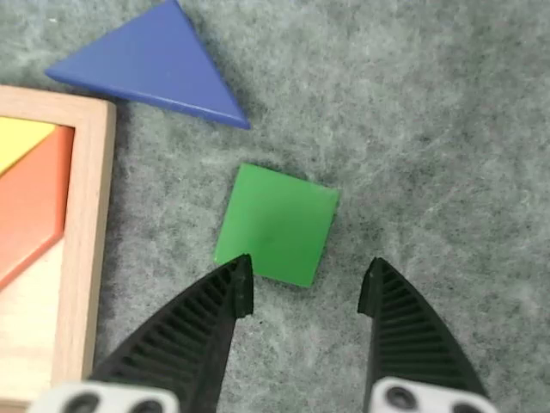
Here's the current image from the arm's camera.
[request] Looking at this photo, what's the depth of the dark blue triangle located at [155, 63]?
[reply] approx. 13.2 cm
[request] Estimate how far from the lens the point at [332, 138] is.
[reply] approx. 14.7 cm
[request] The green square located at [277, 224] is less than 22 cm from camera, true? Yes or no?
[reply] yes
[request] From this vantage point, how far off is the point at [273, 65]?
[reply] approx. 14.5 cm
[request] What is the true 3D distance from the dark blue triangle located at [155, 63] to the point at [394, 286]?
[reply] approx. 10.4 cm
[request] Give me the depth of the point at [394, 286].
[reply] approx. 11.1 cm
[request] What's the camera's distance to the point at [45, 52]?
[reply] approx. 14.0 cm
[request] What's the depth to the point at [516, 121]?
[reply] approx. 15.0 cm
